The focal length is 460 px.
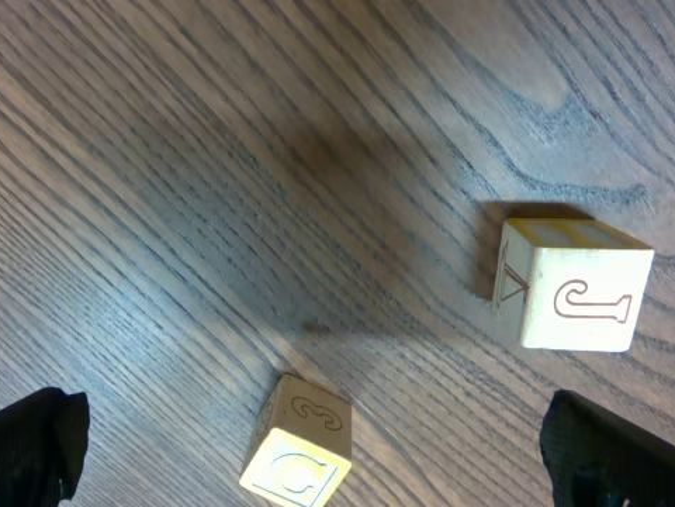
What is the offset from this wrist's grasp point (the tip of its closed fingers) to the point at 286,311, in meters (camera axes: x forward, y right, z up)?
(0.074, -0.010, 0.012)

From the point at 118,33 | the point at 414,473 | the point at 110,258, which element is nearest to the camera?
the point at 118,33

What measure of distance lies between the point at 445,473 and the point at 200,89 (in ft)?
0.572

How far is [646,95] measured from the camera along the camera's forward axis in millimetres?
143

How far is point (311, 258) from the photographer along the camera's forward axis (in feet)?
0.530

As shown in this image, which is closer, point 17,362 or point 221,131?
point 221,131

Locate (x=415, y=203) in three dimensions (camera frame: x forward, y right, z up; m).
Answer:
(0.155, 0.026, 0.017)

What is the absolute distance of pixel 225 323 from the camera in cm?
17.0

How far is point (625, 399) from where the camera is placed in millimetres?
177

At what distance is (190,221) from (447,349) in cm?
10.4

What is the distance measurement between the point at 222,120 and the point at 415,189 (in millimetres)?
67

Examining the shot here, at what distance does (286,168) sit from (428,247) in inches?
2.17

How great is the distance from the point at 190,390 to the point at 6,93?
12.7 cm

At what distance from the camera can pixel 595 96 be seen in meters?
0.143

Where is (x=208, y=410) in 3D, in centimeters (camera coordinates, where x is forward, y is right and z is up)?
(18.3, -5.3, -6.5)

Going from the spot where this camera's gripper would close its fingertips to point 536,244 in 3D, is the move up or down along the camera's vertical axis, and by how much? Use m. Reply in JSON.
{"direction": "up", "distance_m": 0.036}

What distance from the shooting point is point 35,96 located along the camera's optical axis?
0.144 meters

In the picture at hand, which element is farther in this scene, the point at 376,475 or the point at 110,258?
the point at 376,475

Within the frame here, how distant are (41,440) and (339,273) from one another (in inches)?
4.14

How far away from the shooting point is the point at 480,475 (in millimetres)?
190

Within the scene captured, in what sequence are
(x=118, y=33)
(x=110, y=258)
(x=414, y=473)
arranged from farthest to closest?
1. (x=414, y=473)
2. (x=110, y=258)
3. (x=118, y=33)

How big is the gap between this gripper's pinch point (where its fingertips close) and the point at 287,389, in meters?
0.077

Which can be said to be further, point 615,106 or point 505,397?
point 505,397

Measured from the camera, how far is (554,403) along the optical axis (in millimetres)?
95

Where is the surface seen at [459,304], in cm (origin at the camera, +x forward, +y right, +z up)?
(16.6, 4.3, -1.8)

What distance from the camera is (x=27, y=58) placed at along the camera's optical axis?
141mm

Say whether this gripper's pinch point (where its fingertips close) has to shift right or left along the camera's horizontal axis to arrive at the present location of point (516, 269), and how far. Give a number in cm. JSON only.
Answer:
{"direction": "right", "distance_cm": 6.2}
